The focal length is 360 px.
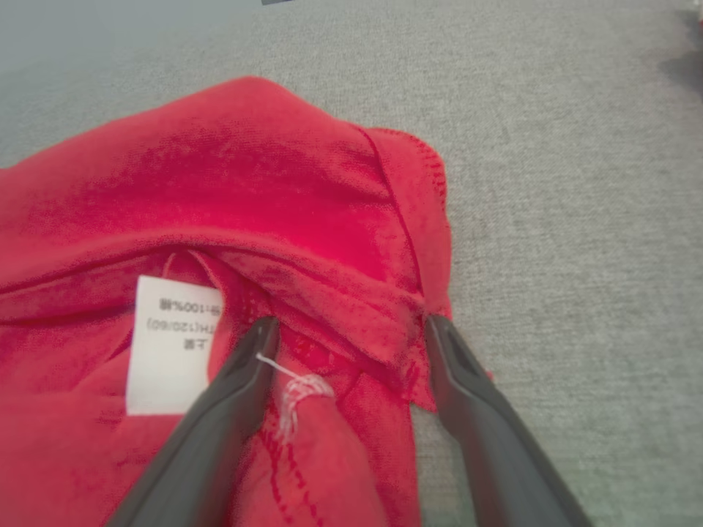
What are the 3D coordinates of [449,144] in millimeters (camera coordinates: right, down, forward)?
(35, -43, 136)

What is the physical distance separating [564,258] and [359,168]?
6.3cm

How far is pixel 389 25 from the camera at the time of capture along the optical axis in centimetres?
20.7

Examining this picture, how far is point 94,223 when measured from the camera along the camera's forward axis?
0.11 metres

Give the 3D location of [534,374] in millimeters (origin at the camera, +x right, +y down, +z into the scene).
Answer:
(45, 27, 87)

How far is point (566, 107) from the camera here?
0.14 meters

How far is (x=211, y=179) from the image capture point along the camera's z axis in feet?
0.34

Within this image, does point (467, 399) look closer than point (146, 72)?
Yes

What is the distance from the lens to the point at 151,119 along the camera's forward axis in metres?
0.10

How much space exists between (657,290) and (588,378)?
3.3cm

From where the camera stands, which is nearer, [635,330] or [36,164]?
[635,330]

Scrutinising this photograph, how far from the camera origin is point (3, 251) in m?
0.11

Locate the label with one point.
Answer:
(166, 345)

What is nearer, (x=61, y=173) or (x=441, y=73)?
(x=61, y=173)

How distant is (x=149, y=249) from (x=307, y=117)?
2.23 inches

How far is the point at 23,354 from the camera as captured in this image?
105 millimetres

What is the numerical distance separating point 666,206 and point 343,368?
0.11 meters

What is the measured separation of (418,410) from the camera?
0.290ft
